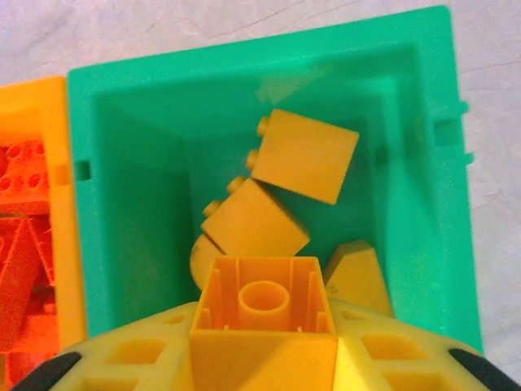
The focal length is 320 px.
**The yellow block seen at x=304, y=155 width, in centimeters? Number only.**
3.8

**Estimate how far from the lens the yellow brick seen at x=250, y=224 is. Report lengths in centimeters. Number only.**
14.0

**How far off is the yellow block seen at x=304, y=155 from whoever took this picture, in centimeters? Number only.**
13.6

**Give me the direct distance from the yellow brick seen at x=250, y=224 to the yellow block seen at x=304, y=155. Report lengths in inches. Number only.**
1.5

